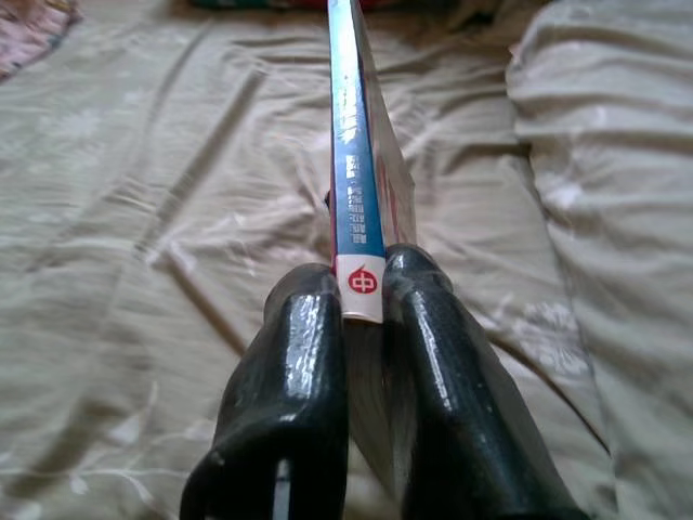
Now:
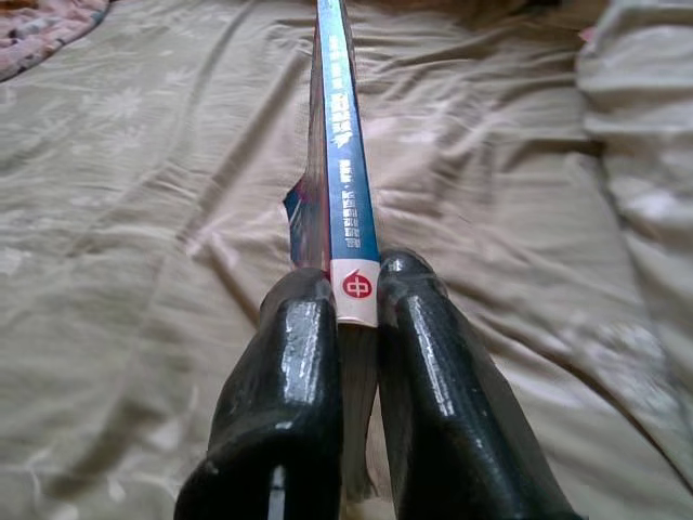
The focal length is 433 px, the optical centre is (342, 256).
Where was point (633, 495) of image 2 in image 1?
[550, 446]
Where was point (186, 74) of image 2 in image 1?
[144, 94]
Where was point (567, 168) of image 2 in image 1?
[501, 169]
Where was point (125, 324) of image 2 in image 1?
[85, 330]
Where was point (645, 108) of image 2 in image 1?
[559, 113]
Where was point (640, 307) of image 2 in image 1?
[559, 287]
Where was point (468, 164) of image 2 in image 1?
[412, 169]
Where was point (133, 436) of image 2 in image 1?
[95, 432]
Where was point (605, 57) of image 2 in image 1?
[527, 69]
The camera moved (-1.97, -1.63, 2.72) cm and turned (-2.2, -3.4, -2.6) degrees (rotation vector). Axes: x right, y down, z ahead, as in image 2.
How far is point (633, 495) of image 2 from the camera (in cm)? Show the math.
Match in image 1: (550, 446)
Lens distortion: small
Without the rotation = (550, 446) rotated by (2.2, 3.4, 2.6) degrees = (570, 442)
Disparity in x = 570 - 633 = -63 px
Pixels from centre = 570 - 342 = 228 px
Depth = (focal length * move right - pixels from centre * move ahead) / disparity = (433 * (-1.97) - 228 * 2.72) / (-63) = (-853.01 - 620.16) / (-63) = -1473.17 / (-63) = 23.4 cm
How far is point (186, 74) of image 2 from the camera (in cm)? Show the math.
Match in image 1: (144, 94)
Lens distortion: small
Without the rotation = (144, 94) rotated by (2.2, 3.4, 2.6) degrees = (179, 71)
Disparity in x = 179 - 186 = -7 px, too small to triangulate
Depth by eye ~ 68.2 cm
